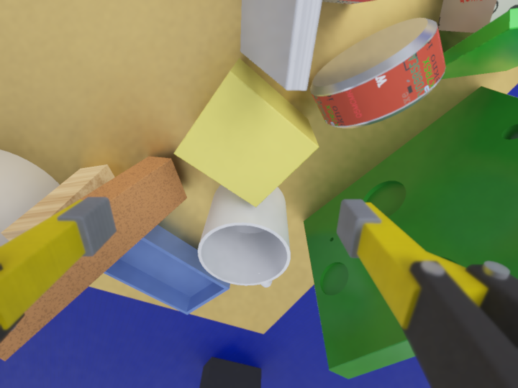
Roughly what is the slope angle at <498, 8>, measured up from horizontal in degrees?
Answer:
1
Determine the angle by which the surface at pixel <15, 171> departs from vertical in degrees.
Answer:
18
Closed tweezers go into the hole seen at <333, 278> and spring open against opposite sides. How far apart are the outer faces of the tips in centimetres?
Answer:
3.2
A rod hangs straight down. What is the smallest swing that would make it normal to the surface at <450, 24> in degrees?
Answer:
90
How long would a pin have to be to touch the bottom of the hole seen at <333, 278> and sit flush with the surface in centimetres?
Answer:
0.3
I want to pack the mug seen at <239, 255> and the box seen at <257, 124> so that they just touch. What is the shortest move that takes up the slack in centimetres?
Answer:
0.6
